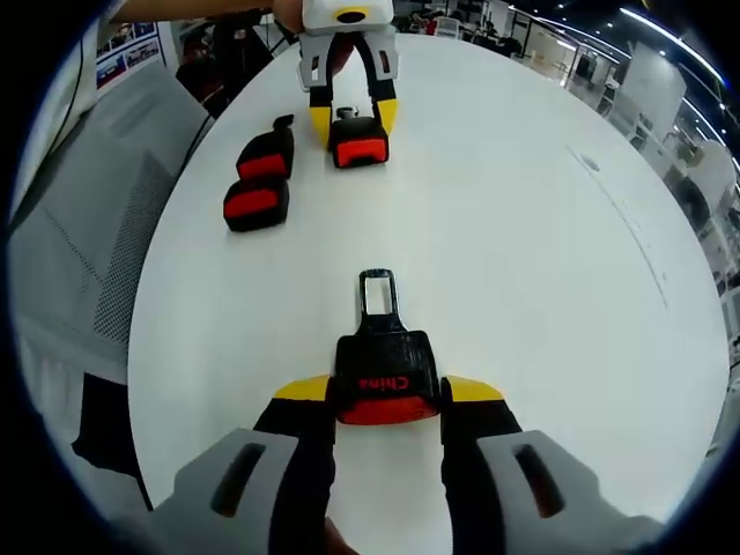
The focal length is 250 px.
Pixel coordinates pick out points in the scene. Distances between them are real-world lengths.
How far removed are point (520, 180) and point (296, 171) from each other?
24.9 cm

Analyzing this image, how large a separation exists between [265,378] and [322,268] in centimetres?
8.3

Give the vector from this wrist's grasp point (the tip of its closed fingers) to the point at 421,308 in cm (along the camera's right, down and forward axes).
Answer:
(2.5, -4.2, 3.0)

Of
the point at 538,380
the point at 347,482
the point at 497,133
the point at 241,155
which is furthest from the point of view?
the point at 497,133

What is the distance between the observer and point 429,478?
0.337 feet

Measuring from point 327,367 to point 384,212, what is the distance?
0.127 metres

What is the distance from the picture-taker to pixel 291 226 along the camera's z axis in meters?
0.187

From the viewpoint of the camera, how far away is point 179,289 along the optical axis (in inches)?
6.12

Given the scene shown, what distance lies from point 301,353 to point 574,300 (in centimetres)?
21.8

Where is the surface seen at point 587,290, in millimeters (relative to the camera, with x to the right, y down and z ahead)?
(196, 13, 165)

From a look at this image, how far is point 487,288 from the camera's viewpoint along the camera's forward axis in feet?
0.537

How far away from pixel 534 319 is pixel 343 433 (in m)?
0.150

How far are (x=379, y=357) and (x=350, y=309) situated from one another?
0.146ft

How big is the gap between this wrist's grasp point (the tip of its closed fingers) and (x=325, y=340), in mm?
46

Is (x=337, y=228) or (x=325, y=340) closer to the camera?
(x=325, y=340)

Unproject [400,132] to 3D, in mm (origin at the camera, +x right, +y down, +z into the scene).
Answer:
(30, -181, 269)

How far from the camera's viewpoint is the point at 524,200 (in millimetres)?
216

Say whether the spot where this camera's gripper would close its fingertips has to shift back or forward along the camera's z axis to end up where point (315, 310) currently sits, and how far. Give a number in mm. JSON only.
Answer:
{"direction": "forward", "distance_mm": 27}

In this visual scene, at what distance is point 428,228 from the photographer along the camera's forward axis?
0.620 ft

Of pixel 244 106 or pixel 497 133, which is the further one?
pixel 244 106

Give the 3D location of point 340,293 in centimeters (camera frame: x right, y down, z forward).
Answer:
(-2.4, 1.1, 16.0)

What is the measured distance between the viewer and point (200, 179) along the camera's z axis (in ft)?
0.746

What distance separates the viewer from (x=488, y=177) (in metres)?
0.231

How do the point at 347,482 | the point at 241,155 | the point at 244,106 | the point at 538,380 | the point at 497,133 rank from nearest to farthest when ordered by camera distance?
the point at 347,482 < the point at 538,380 < the point at 241,155 < the point at 497,133 < the point at 244,106

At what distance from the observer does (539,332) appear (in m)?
0.147

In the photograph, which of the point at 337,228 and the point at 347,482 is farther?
the point at 337,228

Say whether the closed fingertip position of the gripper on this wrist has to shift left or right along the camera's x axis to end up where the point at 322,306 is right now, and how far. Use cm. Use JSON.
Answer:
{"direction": "left", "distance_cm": 3.9}
